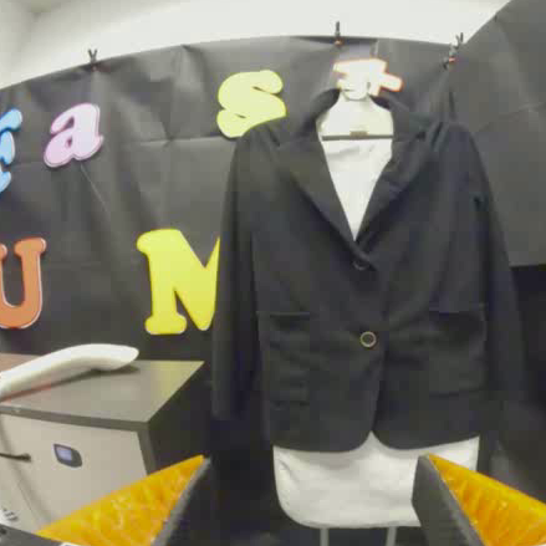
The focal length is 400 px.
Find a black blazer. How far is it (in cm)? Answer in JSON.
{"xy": [367, 317], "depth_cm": 58.7}
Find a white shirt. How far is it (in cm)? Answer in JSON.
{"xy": [340, 489], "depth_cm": 60.2}
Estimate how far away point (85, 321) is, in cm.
102.6
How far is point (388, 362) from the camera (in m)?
0.59
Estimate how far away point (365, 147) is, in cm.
59.8
